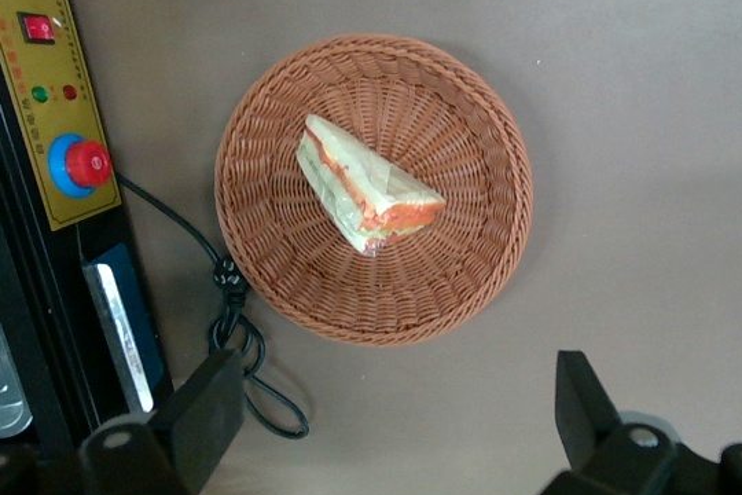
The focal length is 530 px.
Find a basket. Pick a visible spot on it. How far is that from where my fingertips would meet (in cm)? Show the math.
Where the fingertips would meet: pixel (403, 359), depth ~ 16.3 cm
Basket: pixel (399, 92), depth ~ 50.7 cm
Forward = object depth - fingertip depth = 50.7 - 16.3 = 34.4 cm
Right of the fingertips ~ -3.0 cm
Down from the fingertips ~ -14.3 cm
Straight-line distance = sqrt(forward**2 + right**2 + down**2) = sqrt(34.4**2 + (-3.0)**2 + (-14.3)**2) = 37.4 cm
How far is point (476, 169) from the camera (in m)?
0.520
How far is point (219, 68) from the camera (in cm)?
52.1
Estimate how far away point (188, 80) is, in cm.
52.4
